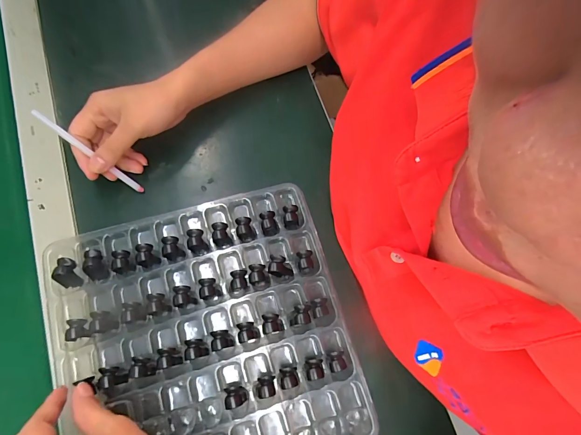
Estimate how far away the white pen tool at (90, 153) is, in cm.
33.1
